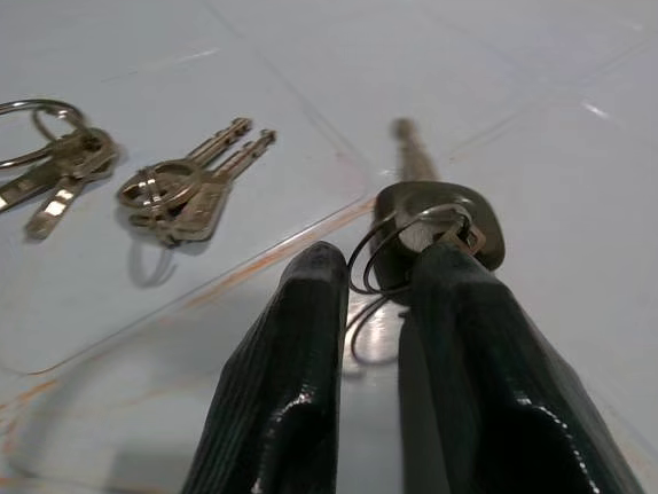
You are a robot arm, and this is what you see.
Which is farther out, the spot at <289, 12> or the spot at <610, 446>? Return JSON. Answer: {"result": "spot at <289, 12>"}
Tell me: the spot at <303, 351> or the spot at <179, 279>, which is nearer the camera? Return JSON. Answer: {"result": "spot at <303, 351>"}
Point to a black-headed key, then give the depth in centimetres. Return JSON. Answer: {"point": [437, 219], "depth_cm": 13.1}
